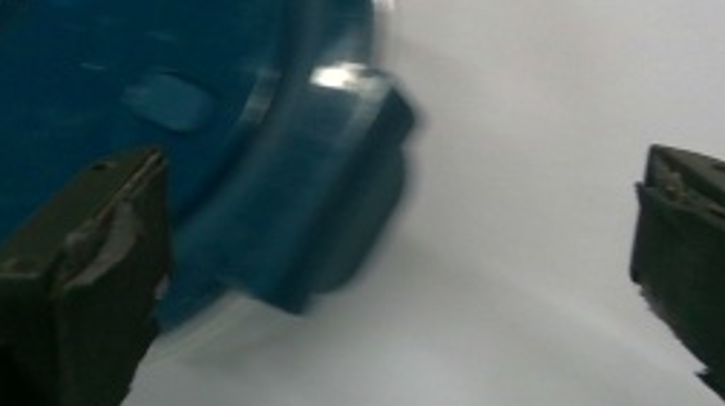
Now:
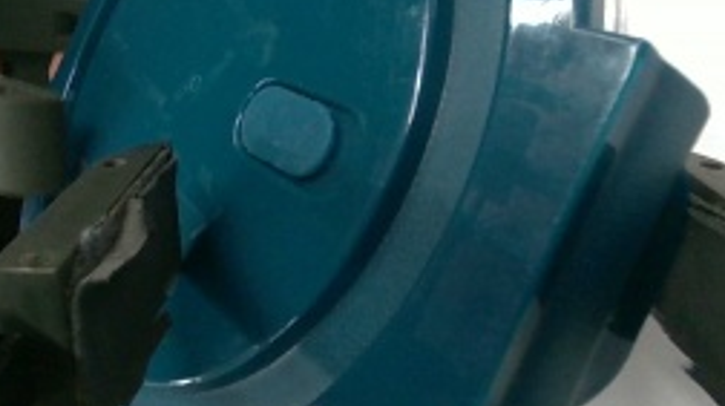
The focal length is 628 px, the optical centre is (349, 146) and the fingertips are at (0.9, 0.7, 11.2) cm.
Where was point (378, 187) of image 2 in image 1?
[229, 145]
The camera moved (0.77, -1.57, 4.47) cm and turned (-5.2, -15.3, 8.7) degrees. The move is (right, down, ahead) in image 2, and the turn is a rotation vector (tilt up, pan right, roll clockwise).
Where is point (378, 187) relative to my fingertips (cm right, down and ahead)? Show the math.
Match in image 1: (229, 145)
Lens distortion: small
Without the rotation = (229, 145) rotated by (5.2, 15.3, -8.7) degrees = (394, 93)
Disparity in y = 93 - 187 = -94 px
Pixels from centre = 93 - 146 = -53 px
Depth = (focal length × move down - pixels from centre × move ahead) / disparity = (628 × (-1.57) - (-53) × 4.47) / (-94) = (-985.96 - (-236.91)) / (-94) = -749.05 / (-94) = 8.0 cm
Right of the camera = (x - centre x) × depth / focal length = (378 - 349) × 8.0 / 628 = 0.4 cm
Down from the camera = (y - centre y) × depth / focal length = (187 - 146) × 8.0 / 628 = 0.5 cm
Offset = (right, down, depth) - fingertips = (0.4, 0.5, 8.0) - (0.9, 0.7, 11.2) = (-0.5, -0.2, -3.2) cm
Between the fingers? maybe
